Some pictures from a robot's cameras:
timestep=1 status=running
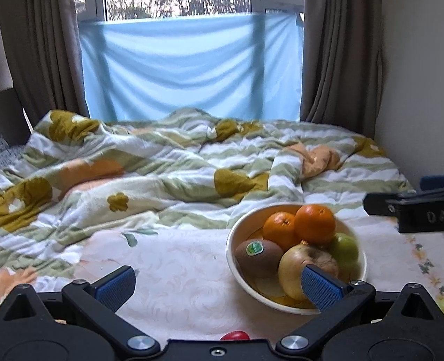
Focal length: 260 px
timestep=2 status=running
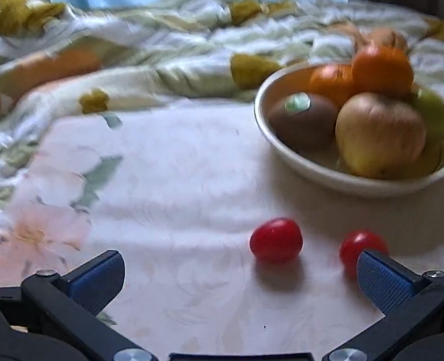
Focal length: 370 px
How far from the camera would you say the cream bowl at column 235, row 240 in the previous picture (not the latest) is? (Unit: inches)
13.7

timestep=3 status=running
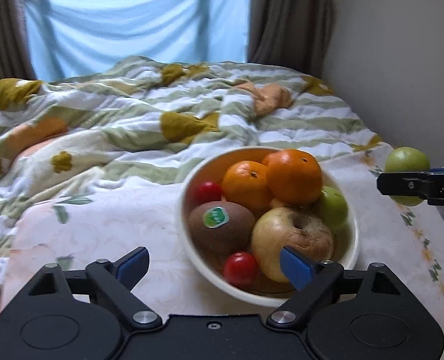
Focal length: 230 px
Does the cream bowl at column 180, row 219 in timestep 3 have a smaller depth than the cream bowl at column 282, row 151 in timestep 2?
yes

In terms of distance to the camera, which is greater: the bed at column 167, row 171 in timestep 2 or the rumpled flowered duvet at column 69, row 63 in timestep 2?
rumpled flowered duvet

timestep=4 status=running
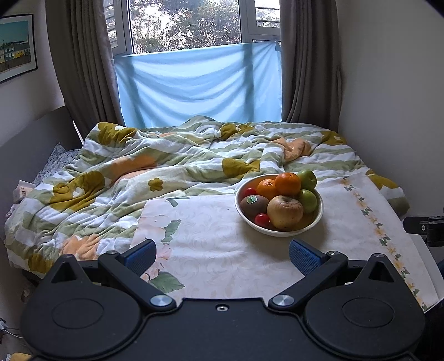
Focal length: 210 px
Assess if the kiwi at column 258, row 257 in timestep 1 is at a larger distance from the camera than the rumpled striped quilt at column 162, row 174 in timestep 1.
no

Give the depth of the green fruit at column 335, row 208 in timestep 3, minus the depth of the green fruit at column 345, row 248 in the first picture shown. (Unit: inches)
-3.3

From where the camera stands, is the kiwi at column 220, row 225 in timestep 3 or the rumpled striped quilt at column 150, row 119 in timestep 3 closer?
kiwi

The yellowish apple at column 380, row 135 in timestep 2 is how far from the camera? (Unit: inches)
9.5

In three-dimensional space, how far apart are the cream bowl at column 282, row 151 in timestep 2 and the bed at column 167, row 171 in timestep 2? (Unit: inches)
4.0

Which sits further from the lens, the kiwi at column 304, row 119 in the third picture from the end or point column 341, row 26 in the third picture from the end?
point column 341, row 26 in the third picture from the end

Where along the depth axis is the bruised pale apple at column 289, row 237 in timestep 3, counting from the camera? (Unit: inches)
6.7

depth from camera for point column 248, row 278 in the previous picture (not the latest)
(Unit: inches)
7.1

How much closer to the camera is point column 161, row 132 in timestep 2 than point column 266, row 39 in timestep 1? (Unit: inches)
37.7

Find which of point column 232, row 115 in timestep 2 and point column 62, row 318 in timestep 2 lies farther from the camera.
point column 232, row 115 in timestep 2

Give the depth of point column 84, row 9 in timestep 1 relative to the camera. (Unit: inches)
44.7

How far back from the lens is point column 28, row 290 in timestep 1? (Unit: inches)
2.9

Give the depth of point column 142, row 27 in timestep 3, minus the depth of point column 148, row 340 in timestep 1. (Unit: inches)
39.3

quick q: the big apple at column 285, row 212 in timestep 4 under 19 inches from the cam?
yes

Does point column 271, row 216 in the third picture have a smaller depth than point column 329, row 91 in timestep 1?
yes

